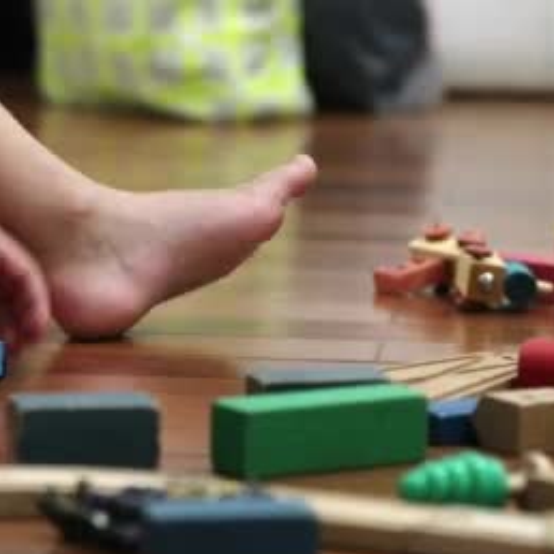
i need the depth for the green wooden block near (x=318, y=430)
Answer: 1.55 m
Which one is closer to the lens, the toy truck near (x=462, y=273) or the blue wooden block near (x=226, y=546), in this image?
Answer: the blue wooden block
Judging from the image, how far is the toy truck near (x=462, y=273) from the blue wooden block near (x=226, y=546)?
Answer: 0.65 m
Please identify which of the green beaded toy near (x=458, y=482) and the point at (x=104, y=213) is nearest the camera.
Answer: the green beaded toy near (x=458, y=482)
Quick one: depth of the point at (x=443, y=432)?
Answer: 1.62 m
